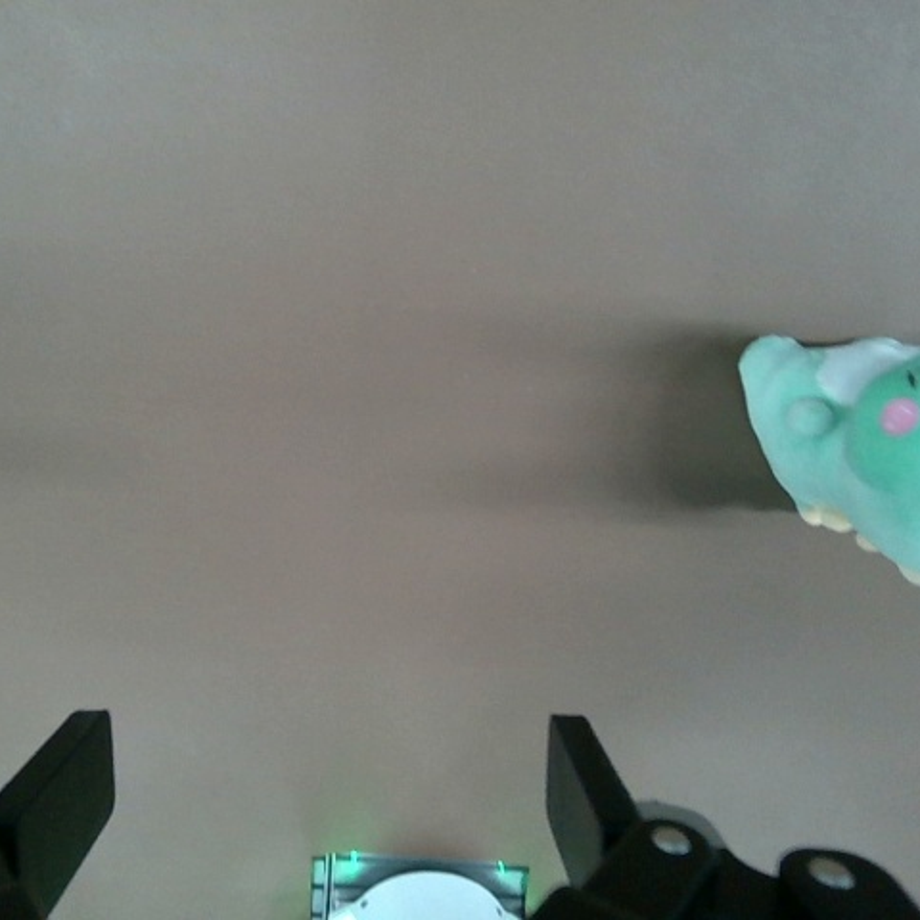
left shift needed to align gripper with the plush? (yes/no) no
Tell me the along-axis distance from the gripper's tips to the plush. roughly 8.1 inches
